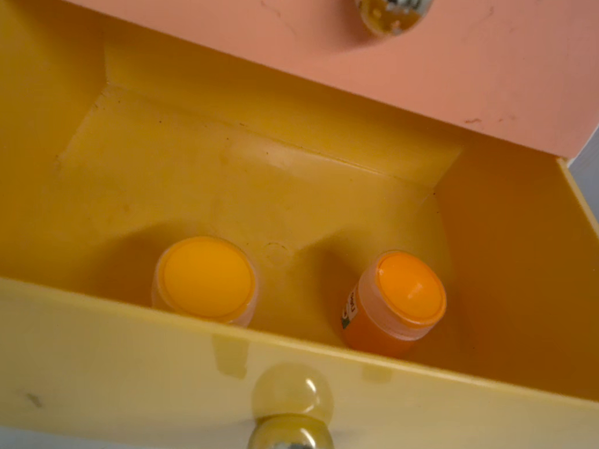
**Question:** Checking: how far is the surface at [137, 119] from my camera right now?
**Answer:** 0.197 metres

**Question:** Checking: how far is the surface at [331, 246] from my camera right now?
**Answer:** 0.192 metres

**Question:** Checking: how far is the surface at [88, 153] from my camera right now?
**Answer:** 0.177 metres

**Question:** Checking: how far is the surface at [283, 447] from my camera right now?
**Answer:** 0.089 metres

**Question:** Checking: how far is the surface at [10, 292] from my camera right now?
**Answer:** 0.066 metres

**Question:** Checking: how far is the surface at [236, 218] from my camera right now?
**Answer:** 0.183 metres

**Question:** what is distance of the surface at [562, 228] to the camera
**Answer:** 0.158 metres

